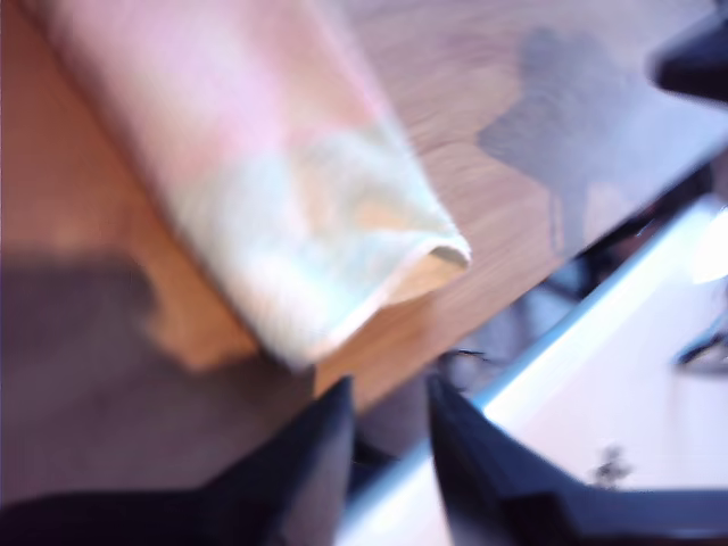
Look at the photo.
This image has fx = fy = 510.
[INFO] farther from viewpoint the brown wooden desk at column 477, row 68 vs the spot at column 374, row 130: The brown wooden desk at column 477, row 68
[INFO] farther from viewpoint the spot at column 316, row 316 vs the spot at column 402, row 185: The spot at column 402, row 185
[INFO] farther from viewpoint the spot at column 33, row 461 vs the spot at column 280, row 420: The spot at column 280, row 420
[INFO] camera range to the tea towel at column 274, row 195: 20 cm
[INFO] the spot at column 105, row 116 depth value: 19 cm
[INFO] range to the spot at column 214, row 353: 19 cm
